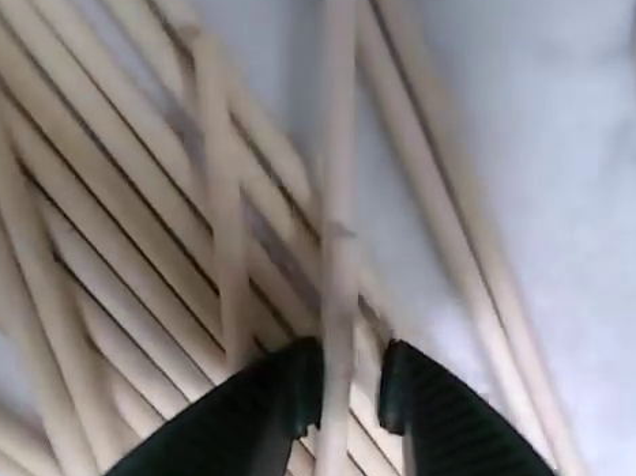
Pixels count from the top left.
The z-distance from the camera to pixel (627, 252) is 13.2 cm.
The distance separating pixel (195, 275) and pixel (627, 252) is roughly 9.3 cm.
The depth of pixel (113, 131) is 11.4 cm.
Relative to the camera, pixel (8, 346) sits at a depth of 12.3 cm.
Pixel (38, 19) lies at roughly 10.8 cm from the camera.
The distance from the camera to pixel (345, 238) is 12.3 cm.
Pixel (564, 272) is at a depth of 13.2 cm.
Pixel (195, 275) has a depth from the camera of 12.2 cm.
